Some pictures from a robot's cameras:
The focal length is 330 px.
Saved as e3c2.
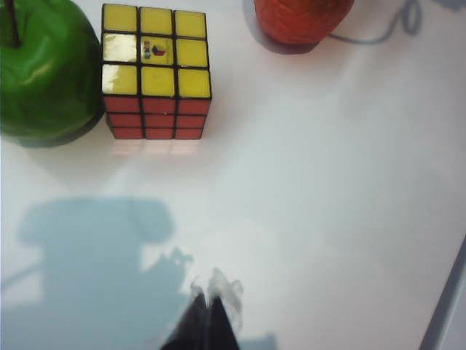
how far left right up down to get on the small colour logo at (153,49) Left: 0.038 meters, up: 0.052 meters
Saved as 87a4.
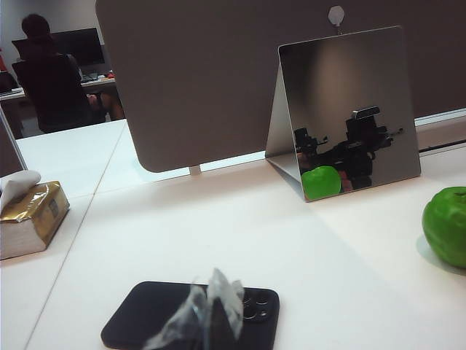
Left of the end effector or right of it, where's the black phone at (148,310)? Left
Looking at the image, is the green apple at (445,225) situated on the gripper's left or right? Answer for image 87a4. Right
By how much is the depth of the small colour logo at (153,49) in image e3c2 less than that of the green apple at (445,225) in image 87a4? 0.137 meters
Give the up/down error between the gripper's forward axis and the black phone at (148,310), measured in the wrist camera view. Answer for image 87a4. Down: 0.198 meters
